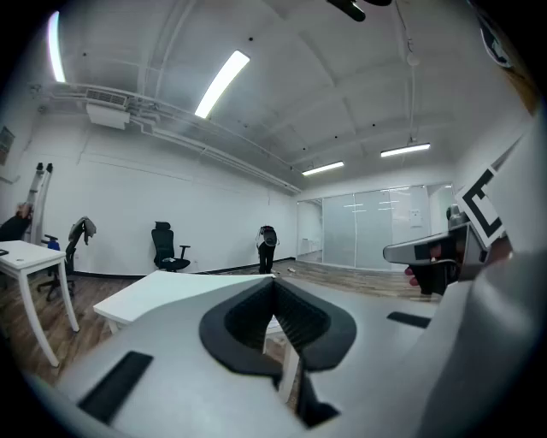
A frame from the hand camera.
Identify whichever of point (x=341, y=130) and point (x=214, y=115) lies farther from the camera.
point (x=341, y=130)
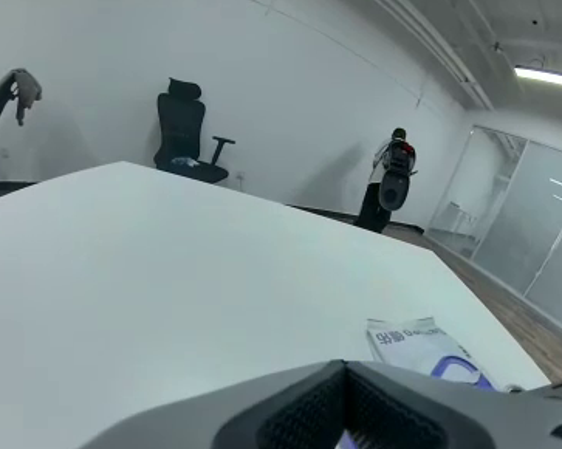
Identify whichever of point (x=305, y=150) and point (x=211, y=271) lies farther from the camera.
point (x=305, y=150)
